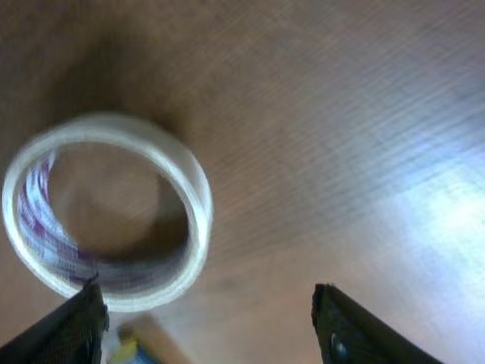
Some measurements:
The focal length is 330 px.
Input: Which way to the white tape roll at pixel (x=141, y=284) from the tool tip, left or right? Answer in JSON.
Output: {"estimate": "left"}
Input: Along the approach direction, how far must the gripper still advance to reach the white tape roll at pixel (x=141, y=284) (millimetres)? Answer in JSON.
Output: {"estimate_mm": 63}
